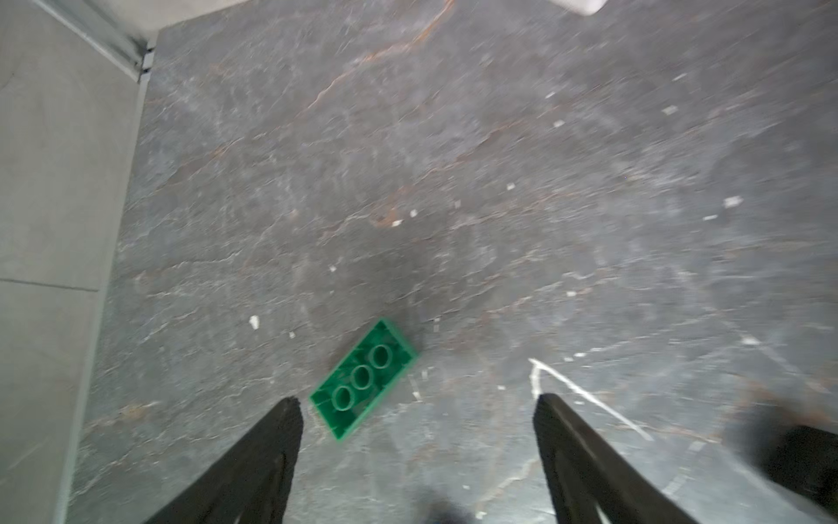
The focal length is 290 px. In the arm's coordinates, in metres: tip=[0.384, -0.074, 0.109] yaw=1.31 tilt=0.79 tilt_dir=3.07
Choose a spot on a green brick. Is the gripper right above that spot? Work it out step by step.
Green brick: at (368, 372)
Where the gripper would land: (447, 383)
Gap right in the image ≈ -0.046 m
Gap up in the image ≈ 0.007 m
Image right, in the arm's axes = (cos(yaw), sin(yaw)) = (cos(1.31), sin(1.31)) = (0.258, 0.966)
Image up, in the arm's axes = (-sin(yaw), cos(yaw)) = (-0.966, 0.258)
Move = gap right × image right + gap up × image up = -0.046 × (0.258, 0.966) + 0.007 × (-0.966, 0.258) = (-0.019, -0.043) m
New position = tip + move = (0.384, -0.074) + (-0.019, -0.043) = (0.365, -0.117) m
Length of the move = √((-0.019)² + (-0.043)²) = 0.047 m
Lined up (within 0.02 m)? 0.047 ≥ 0.02, so no
